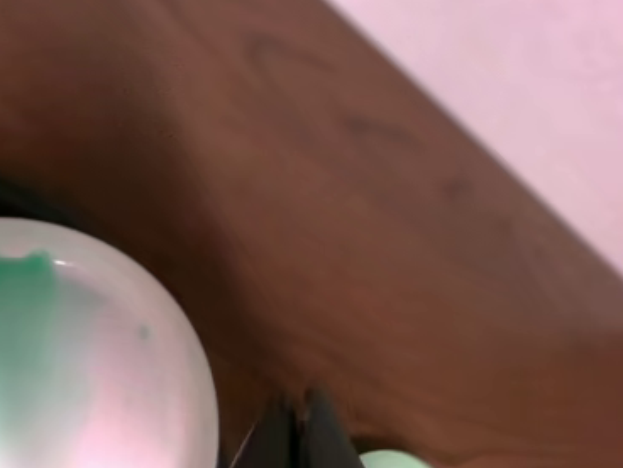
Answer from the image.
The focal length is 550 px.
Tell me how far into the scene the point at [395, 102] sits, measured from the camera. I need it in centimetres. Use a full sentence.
From the lens, the point at [395, 102] is about 53.3 cm away.

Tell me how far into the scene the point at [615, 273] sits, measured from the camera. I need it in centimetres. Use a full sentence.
From the lens, the point at [615, 273] is about 78.4 cm away.

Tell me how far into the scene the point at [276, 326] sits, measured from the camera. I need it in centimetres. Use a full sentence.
From the lens, the point at [276, 326] is about 37.3 cm away.

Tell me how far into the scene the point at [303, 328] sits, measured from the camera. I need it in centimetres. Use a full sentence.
From the lens, the point at [303, 328] is about 38.9 cm away.

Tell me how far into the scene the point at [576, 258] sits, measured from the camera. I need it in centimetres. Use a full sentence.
From the lens, the point at [576, 258] is about 72.2 cm away.

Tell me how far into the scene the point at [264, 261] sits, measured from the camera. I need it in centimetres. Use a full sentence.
From the lens, the point at [264, 261] is about 38.0 cm away.

